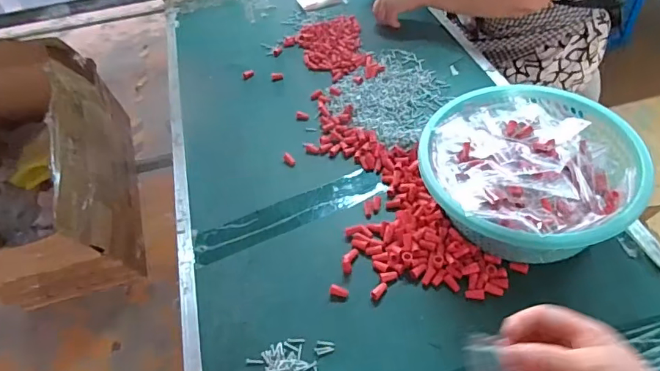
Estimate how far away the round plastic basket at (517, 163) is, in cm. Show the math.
Edges: (420, 173), (655, 173)
True span ≈ 31.4 cm
Span in the image = 655 - 420 = 235 px
Focal length ≈ 480 px
Distance from the camera = focal length * true span / span in the image = 480 * 31.4 / 235 = 64.1 cm
